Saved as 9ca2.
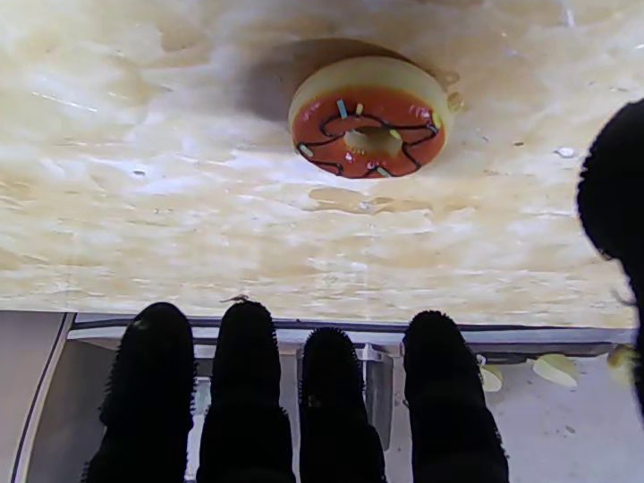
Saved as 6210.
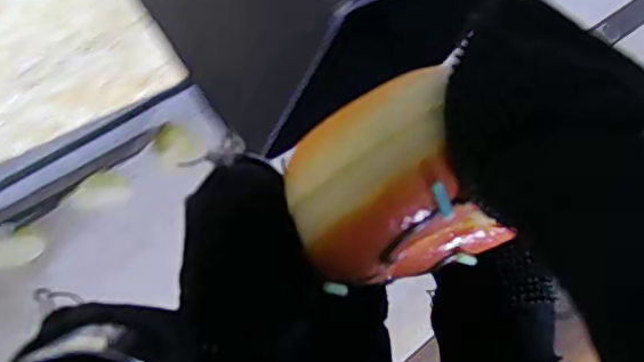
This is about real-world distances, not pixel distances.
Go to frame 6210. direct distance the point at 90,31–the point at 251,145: 7 inches.
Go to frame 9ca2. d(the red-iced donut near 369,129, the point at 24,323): 20 inches.
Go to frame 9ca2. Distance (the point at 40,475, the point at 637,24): 22 inches.
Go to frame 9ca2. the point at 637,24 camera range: 4 inches.
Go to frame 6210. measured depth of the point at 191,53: 13 inches.
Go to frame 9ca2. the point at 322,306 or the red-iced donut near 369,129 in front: The red-iced donut near 369,129.
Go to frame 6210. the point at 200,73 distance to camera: 13 inches.
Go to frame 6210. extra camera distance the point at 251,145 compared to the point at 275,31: 3 inches.
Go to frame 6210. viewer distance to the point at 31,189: 22 inches.
